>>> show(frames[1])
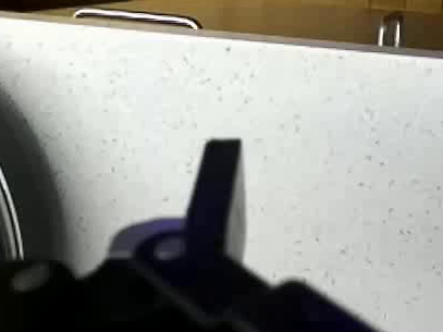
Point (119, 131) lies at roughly 48.2 cm from the camera.
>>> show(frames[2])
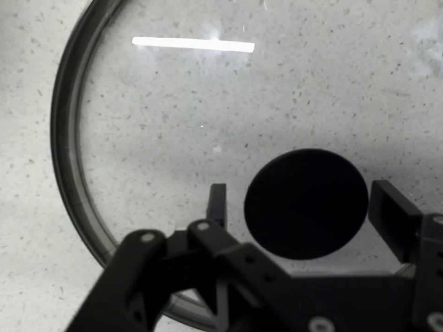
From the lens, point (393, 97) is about 20.6 cm away.
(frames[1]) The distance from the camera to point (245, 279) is 10.9 cm.
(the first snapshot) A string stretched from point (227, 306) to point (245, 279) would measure 1.0 cm.
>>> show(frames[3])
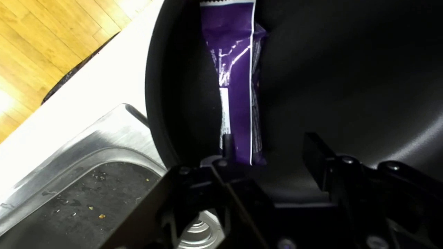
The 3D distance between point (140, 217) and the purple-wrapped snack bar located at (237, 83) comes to 12.7 cm.
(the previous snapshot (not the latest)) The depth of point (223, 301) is 10.4 cm.
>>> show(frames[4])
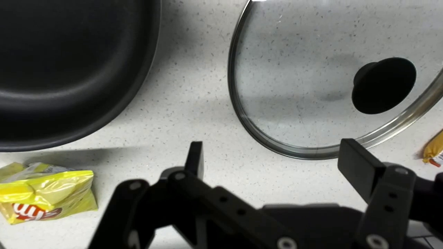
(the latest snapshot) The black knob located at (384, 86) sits 23.8 cm from the camera.
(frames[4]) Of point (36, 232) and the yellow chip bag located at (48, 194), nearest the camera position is the yellow chip bag located at (48, 194).
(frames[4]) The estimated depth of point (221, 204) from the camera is 9.1 cm.
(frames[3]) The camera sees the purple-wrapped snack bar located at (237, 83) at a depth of 19.2 cm.
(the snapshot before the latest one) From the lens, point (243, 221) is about 8.5 cm away.
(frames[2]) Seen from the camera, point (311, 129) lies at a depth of 21.4 cm.
